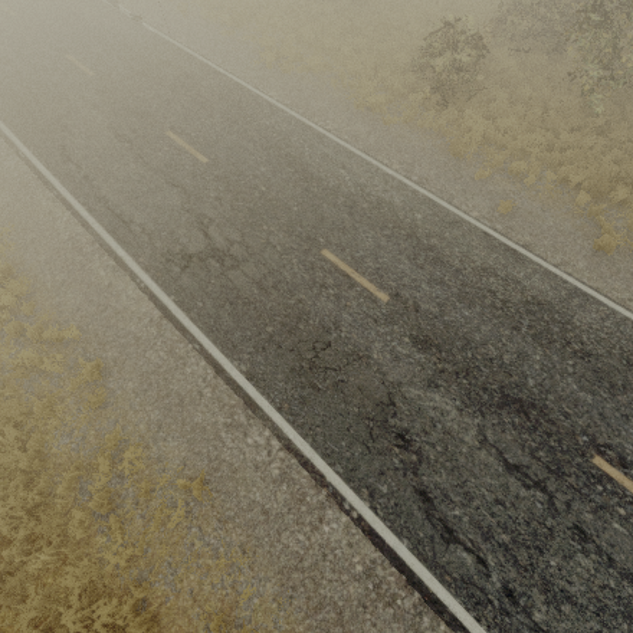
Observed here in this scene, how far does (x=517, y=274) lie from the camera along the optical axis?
36.2 ft

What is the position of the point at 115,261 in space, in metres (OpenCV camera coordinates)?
(-5.24, -1.54, 12.45)

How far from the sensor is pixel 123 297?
1187cm

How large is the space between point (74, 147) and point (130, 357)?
8320 millimetres

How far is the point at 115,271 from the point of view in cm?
1231

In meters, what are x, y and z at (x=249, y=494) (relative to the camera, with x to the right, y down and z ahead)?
(-1.22, 3.27, 9.20)

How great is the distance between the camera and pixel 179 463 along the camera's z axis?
9609mm

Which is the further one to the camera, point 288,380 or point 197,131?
point 197,131

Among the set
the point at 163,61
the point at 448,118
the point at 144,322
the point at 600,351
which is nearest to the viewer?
the point at 600,351

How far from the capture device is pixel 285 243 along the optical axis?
12.0m

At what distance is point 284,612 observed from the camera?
820cm

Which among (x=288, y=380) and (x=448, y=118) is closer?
(x=288, y=380)

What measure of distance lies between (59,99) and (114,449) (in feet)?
43.7

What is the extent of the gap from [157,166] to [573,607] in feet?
47.3

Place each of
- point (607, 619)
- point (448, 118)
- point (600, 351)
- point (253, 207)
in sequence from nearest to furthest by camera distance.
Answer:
point (607, 619) → point (600, 351) → point (253, 207) → point (448, 118)

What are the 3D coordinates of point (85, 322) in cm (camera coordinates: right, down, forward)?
(-549, 7, 1156)

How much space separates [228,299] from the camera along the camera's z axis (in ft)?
37.1

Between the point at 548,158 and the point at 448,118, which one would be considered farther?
the point at 448,118

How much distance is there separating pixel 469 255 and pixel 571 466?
5263 millimetres

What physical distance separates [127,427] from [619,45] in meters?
16.9

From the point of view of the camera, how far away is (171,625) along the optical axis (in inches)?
327

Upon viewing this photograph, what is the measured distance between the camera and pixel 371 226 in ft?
39.8

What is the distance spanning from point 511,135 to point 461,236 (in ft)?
16.9
